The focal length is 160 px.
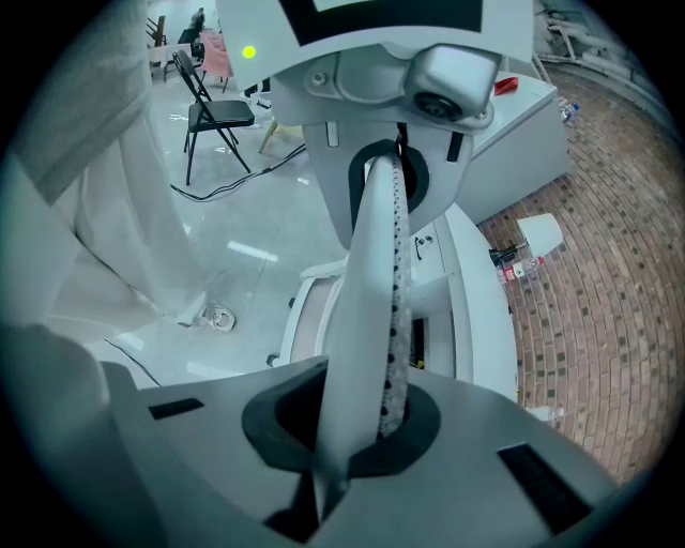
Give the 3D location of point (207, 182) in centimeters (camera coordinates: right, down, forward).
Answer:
(-91.8, -61.5, 78.7)

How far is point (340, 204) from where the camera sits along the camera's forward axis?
0.387ft

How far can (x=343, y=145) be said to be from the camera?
0.297 ft

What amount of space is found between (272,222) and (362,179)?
3.216 feet

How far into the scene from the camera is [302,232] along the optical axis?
1004 mm

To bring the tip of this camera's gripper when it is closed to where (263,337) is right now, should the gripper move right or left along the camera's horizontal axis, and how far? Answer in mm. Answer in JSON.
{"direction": "left", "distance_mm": 394}

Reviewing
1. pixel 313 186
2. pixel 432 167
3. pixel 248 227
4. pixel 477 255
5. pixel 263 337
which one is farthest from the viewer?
pixel 313 186

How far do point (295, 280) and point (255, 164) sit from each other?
99.0 cm

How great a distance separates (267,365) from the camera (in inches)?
26.80

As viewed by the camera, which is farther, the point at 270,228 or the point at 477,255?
the point at 270,228

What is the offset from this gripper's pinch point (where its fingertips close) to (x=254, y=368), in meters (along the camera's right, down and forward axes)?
(-0.426, 0.394, 0.537)

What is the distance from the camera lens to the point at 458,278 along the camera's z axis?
0.444 metres

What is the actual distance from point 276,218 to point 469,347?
3.679ft

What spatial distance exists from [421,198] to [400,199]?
50mm

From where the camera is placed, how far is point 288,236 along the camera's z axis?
3.122 feet

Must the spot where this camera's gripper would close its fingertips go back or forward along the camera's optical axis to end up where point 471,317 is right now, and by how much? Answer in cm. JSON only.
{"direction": "forward", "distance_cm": 23.5}

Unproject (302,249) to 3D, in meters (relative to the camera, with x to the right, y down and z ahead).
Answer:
(-0.264, -0.153, 0.964)

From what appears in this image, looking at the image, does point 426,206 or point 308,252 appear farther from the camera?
point 308,252

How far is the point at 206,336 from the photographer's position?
0.585 m

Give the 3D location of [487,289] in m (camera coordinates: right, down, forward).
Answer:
(0.517, 0.053, 0.473)

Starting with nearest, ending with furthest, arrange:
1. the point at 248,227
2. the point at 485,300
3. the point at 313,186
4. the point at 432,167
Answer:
the point at 432,167, the point at 485,300, the point at 248,227, the point at 313,186

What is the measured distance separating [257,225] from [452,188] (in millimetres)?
1016

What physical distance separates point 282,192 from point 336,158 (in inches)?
45.58

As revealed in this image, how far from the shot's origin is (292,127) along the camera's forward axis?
1304 mm

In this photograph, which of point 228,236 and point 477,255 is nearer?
point 477,255

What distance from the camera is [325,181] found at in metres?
0.108

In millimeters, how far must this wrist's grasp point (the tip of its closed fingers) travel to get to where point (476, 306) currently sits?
469
